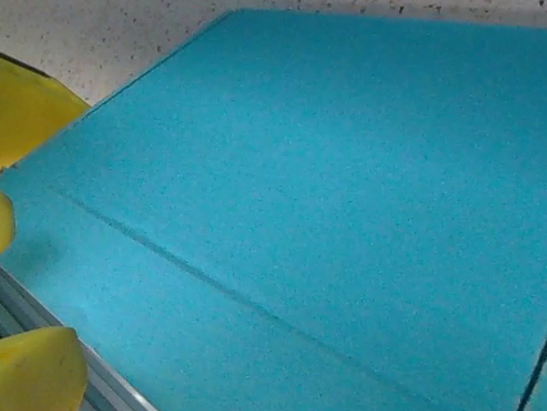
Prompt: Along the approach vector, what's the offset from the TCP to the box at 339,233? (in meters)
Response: 0.04

